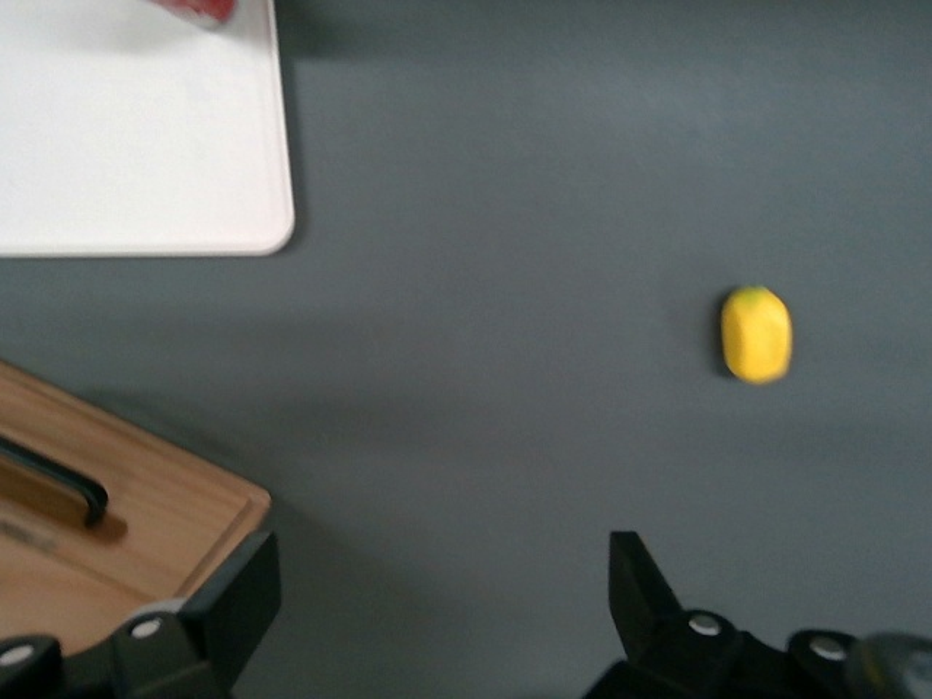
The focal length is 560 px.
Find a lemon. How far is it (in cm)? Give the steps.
Pixel: (755, 316)
Endpoints: (756, 287), (756, 383)
Apparent span = 383 − 287 = 96 px
Real span ≈ 8.1 cm
Depth = focal length × real span ÷ apparent span = 560 × 8.1 ÷ 96 = 47.2 cm
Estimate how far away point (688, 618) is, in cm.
9.7
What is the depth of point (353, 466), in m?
0.546
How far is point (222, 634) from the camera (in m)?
0.111
